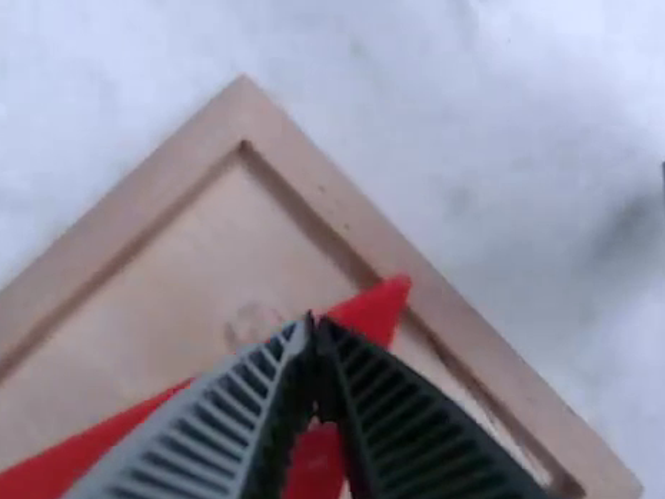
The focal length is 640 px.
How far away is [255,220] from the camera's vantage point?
123 millimetres

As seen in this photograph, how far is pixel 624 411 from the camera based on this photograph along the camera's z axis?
0.14 meters

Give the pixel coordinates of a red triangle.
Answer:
(80, 466)

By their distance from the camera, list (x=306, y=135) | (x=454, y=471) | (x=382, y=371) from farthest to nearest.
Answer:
(x=306, y=135) → (x=382, y=371) → (x=454, y=471)

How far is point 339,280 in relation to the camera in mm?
126

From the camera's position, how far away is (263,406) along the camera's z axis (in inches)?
3.93

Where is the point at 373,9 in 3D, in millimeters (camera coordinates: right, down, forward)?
(8, -49, 129)

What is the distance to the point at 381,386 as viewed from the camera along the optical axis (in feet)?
0.34

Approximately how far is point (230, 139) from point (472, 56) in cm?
5.2

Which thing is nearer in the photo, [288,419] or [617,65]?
[288,419]

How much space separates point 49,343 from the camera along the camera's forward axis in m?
0.12

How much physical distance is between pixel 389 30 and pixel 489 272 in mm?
54

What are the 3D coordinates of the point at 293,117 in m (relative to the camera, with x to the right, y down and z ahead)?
(-0.008, -0.026, 0.128)

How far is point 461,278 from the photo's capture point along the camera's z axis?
0.434 feet

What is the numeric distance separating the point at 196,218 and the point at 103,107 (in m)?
0.03

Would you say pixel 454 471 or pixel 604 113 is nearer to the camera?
pixel 454 471

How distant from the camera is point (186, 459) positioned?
0.09m

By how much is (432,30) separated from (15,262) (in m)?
0.09

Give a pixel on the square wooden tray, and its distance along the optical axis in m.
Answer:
[152,180], 0.121 m
